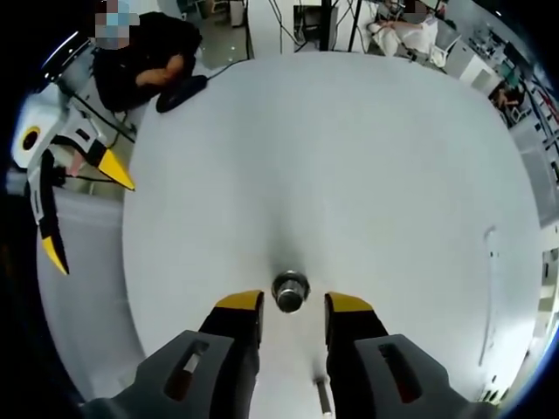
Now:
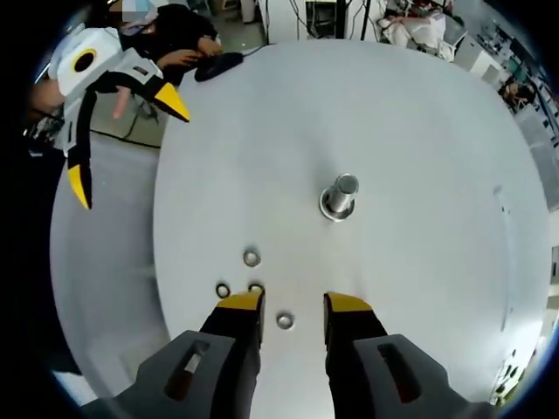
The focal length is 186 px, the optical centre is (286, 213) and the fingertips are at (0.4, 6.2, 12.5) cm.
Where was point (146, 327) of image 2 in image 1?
[129, 354]
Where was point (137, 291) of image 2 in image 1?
[118, 322]
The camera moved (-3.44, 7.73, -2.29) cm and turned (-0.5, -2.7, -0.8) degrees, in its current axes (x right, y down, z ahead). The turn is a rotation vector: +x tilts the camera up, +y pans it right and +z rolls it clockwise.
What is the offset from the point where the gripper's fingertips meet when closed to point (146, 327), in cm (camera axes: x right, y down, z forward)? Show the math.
In image 1: (129, 354)
Lens distortion: too large to triangulate
Depth by eye ≈ 17.1 cm
Right of the camera ≈ -20.4 cm
Down from the camera ≈ 16.6 cm
From the fingertips = (right, down, depth) - fingertips = (-20.4, 16.6, 17.1) - (0.4, 6.2, 12.5) = (-20.8, 10.4, 4.6) cm
Between the fingers? no
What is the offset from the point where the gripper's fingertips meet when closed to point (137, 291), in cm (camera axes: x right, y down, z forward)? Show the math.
In image 1: (118, 322)
Lens distortion: too large to triangulate
Depth by eye ≈ 18.7 cm
Right of the camera ≈ -21.7 cm
Down from the camera ≈ 11.4 cm
From the fingertips = (right, down, depth) - fingertips = (-21.7, 11.4, 18.7) - (0.4, 6.2, 12.5) = (-22.1, 5.2, 6.2) cm
Between the fingers? no
